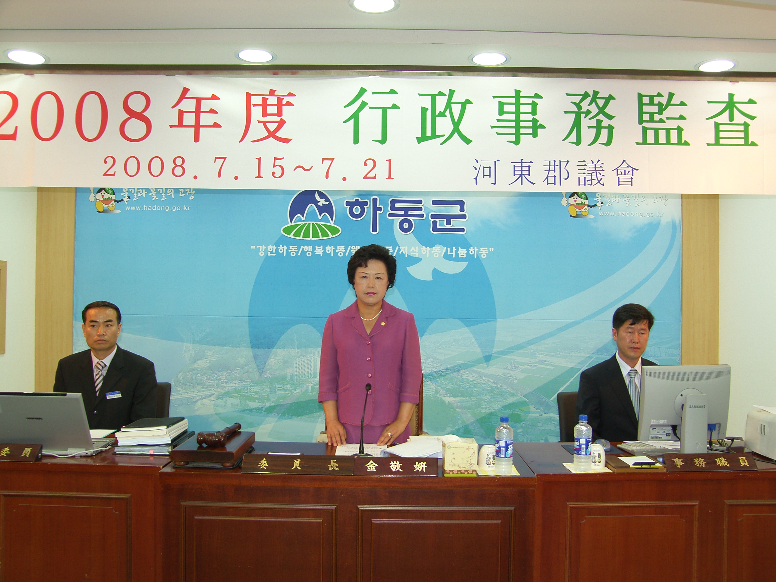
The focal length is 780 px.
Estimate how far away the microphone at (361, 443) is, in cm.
307.0
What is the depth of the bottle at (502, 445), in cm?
286.0
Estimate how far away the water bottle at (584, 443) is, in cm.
289.0
